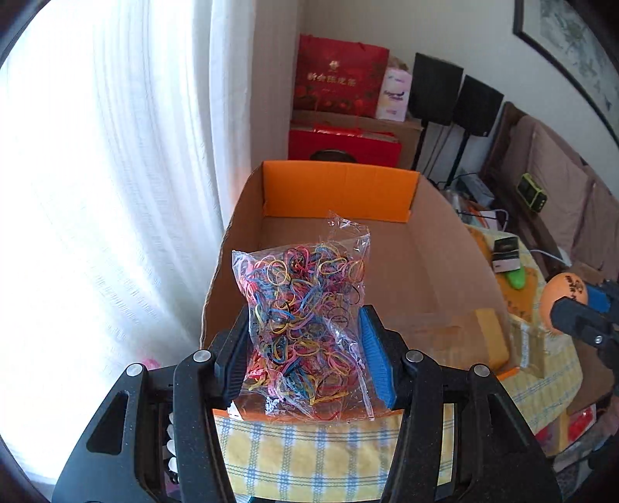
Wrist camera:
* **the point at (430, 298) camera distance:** 10.8 inches.
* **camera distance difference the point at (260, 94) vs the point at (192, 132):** 4.2 inches.
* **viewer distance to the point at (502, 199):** 28.7 inches.
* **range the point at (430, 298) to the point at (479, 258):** 3.5 inches.
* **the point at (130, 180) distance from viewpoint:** 8.2 inches.
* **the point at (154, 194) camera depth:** 9.3 inches.
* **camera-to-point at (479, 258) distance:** 8.3 inches.
